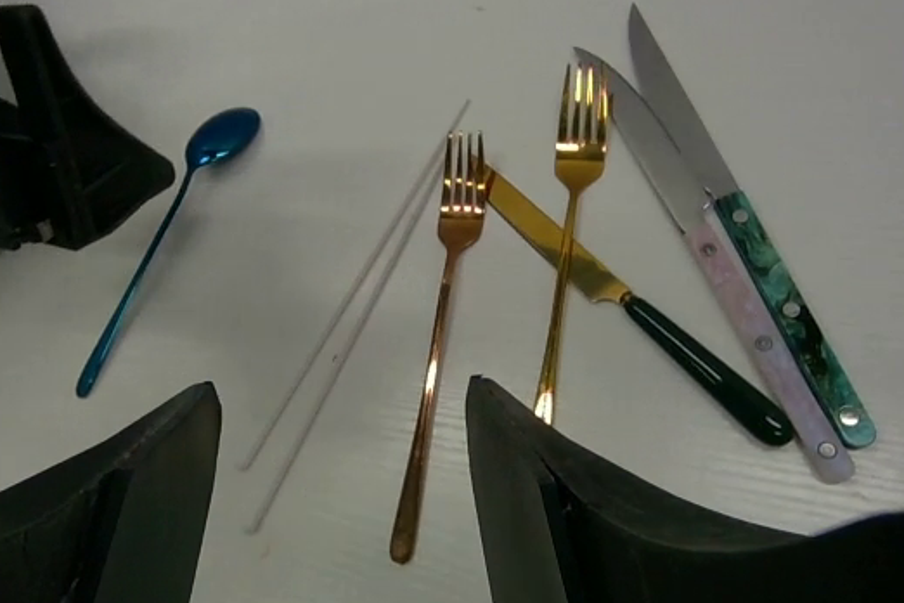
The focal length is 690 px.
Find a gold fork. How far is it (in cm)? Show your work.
Position in the image: (463, 172)
Opposite edges: (412, 553), (471, 133)
Size in the image = √((471 − 412)² + (553 − 133)²) = 424 px
True size ≈ 21.0 cm
Depth = focal length × true size / size in the image = 690 × 21.0 / 424 = 34.2 cm
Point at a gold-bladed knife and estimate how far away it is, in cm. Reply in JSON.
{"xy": [761, 416], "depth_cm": 26.5}
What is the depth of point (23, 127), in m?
0.29
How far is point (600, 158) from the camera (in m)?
0.33
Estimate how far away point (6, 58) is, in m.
0.27
